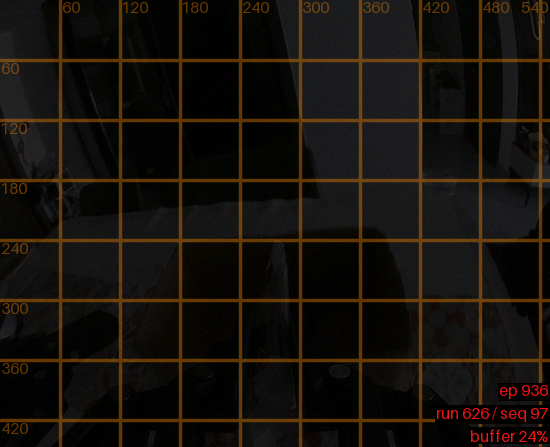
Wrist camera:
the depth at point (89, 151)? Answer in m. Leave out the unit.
1.64
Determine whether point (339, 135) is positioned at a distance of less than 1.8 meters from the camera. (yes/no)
Yes.
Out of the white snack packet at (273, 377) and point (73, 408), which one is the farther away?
point (73, 408)
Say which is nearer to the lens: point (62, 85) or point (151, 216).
point (151, 216)
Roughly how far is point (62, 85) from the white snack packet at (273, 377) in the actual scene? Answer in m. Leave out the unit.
2.21
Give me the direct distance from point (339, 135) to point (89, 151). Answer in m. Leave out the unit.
1.69
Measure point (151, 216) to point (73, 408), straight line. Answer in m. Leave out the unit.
0.57
